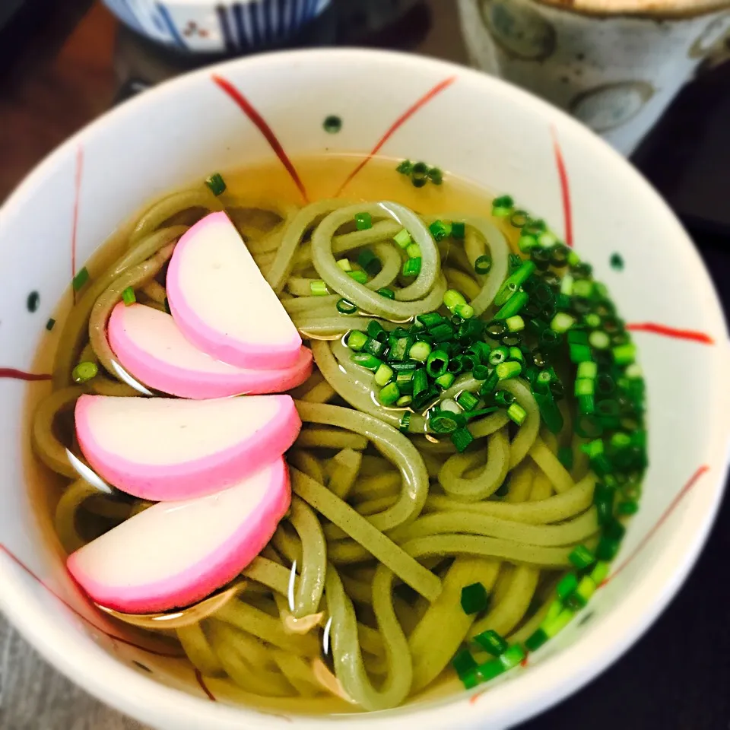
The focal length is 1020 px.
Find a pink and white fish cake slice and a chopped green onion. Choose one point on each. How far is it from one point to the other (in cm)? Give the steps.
Pink and white fish cake slice: pixel (183, 441), depth ≈ 23.0 cm
Chopped green onion: pixel (514, 282), depth ≈ 26.0 cm
Offset across the image ≈ 8.8 cm
Depth offset = 26.0 − 23.0 = 3.0 cm
Total distance = √(offset across the image² + depth offset²) = √(8.8² + 3.0²) = 9.3 cm
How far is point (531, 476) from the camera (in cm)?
24.6
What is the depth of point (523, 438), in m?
0.245
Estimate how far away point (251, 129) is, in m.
0.266
